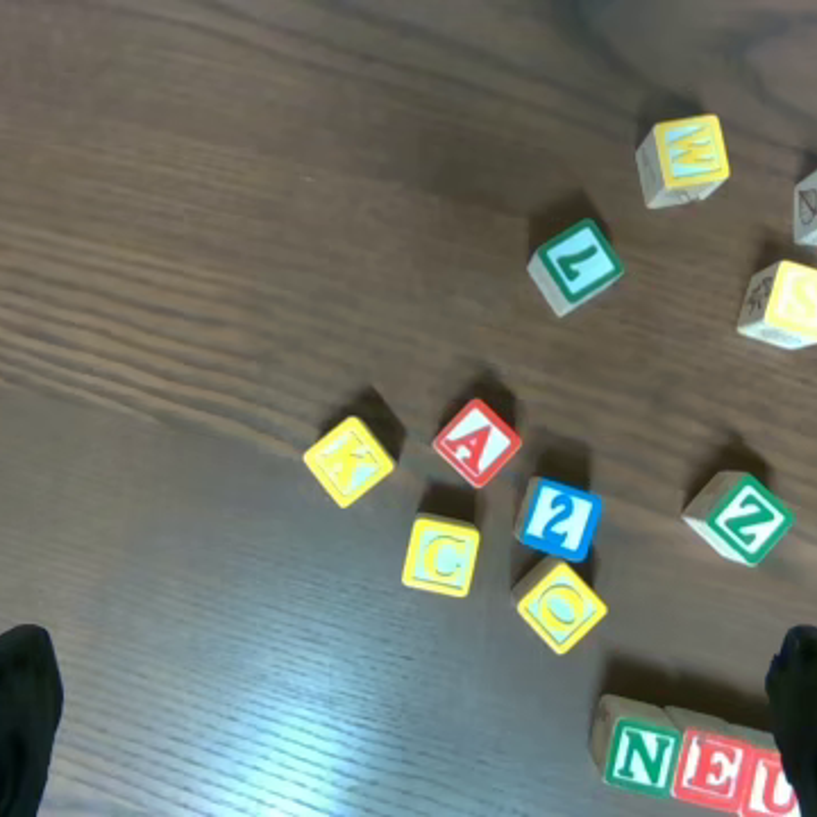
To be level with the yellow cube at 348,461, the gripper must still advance 21.2 cm.
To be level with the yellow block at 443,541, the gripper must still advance 19.5 cm.
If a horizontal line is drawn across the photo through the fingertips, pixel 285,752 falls below it.
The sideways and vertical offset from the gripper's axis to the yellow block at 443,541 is 1.6 cm right and 12.2 cm down.
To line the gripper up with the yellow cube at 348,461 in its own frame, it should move 2.6 cm left and 9.3 cm down.
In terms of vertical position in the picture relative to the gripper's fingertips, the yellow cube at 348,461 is further up.
